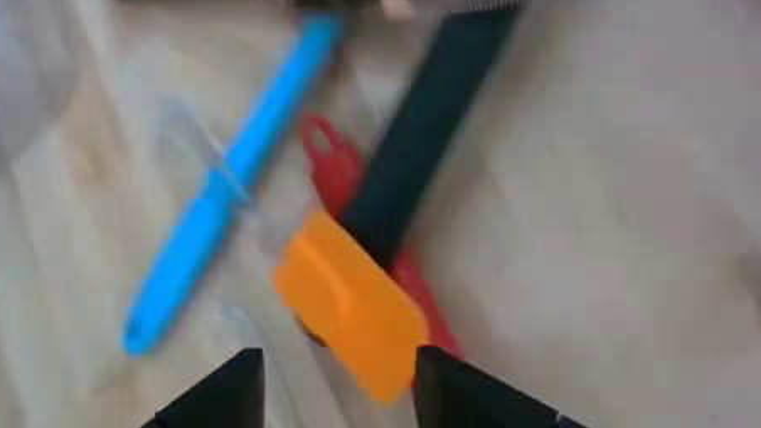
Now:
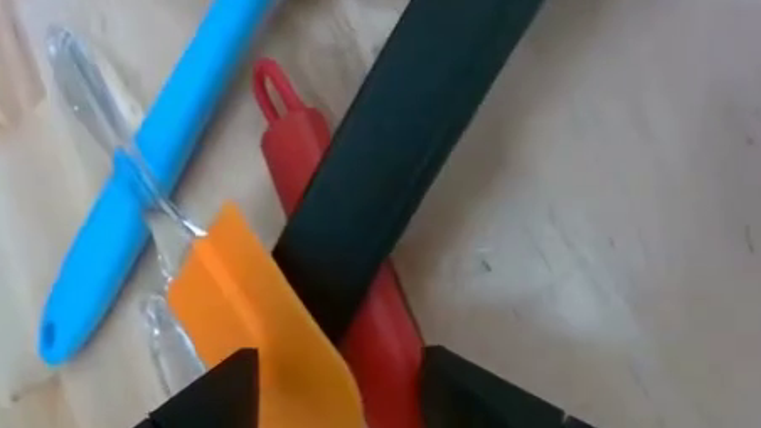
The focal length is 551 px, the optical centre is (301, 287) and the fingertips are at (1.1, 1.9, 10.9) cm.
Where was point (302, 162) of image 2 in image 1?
[344, 181]
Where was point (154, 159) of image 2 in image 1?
[238, 172]
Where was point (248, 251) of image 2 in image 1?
[331, 234]
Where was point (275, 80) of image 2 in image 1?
[323, 126]
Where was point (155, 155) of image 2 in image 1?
[239, 169]
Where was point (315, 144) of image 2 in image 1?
[353, 168]
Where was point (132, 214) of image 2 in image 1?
[213, 223]
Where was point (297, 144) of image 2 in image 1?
[340, 169]
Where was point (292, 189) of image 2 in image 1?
[336, 196]
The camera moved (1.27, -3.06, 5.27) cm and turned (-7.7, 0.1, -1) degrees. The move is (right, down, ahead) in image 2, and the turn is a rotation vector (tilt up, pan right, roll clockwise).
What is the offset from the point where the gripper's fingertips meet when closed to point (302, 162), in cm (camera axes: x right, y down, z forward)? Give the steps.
In image 1: (344, 181)
Lens distortion: small
Without the rotation = (344, 181) rotated by (7.7, -0.1, 1) degrees = (347, 103)
Disparity in y = 103 − 162 = -59 px
Pixels from centre = 103 − 287 = -184 px
Depth = (focal length × move down − pixels from centre × move ahead) / disparity = (551 × (-3.06) − (-184) × 5.27) / (-59) = (-1686.06 − (-969.68)) / (-59) = -716.38 / (-59) = 12.1 cm
Right of the camera = (x − centre x) × depth / focal length = (302 − 301) × 12.1 / 551 = 0.0 cm
Down from the camera = (y − centre y) × depth / focal length = (162 − 287) × 12.1 / 551 = -2.7 cm
Offset = (right, down, depth) − fingertips = (0.0, -2.7, 12.1) − (1.1, 1.9, 10.9) = (-1.1, -4.6, 1.2) cm
Between the fingers? no
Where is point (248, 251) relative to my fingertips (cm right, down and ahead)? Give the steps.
In image 1: (331, 234)
Lens distortion: small
Without the rotation = (331, 234) rotated by (7.7, -0.1, 1) degrees = (332, 158)
Disparity in y = 158 − 251 = -93 px
Pixels from centre = 158 − 287 = -129 px
Depth = (focal length × move down − pixels from centre × move ahead) / disparity = (551 × (-3.06) − (-129) × 5.27) / (-93) = (-1686.06 − (-679.83)) / (-93) = -1006.23 / (-93) = 10.8 cm
Right of the camera = (x − centre x) × depth / focal length = (248 − 301) × 10.8 / 551 = -1.0 cm
Down from the camera = (y − centre y) × depth / focal length = (251 − 287) × 10.8 / 551 = -0.7 cm
Offset = (right, down, depth) − fingertips = (-1.0, -0.7, 10.8) − (1.1, 1.9, 10.9) = (-2.1, -2.6, -0.1) cm
Between the fingers? no
